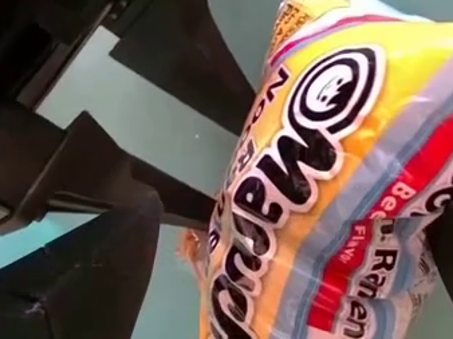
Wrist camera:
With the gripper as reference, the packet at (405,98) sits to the right.
